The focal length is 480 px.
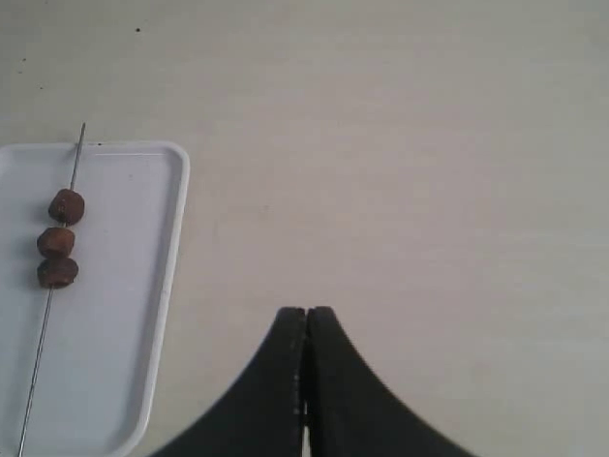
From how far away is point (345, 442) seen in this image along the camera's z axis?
65mm

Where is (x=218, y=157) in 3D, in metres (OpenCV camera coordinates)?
(-0.078, -0.064, 0.430)

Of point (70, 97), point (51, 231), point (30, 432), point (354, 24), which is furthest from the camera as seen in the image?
point (354, 24)

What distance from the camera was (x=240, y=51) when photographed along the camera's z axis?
0.50 meters

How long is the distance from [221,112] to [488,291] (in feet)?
0.94

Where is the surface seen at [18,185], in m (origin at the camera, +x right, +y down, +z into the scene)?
(-0.251, -0.038, 0.421)

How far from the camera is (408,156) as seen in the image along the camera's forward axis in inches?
16.64

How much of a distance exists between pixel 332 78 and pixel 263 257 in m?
0.20

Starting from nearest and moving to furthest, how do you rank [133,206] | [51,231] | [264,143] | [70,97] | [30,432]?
1. [30,432]
2. [51,231]
3. [133,206]
4. [264,143]
5. [70,97]

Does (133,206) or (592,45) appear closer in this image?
(133,206)

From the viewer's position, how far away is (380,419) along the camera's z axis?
72 millimetres

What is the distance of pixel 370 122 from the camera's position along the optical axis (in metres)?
0.44

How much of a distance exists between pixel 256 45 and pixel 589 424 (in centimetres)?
43.9

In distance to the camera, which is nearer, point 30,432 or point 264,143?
point 30,432

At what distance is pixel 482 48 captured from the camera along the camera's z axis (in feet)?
1.59

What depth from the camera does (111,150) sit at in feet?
1.42

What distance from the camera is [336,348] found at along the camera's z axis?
3.75 inches

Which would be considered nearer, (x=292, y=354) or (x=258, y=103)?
(x=292, y=354)

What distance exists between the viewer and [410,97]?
18.00 inches

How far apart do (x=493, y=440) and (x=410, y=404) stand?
5.4 centimetres

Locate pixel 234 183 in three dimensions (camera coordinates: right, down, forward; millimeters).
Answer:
(-61, -39, 416)

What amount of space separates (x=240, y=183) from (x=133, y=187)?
0.09m

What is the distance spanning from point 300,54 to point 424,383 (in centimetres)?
34.0
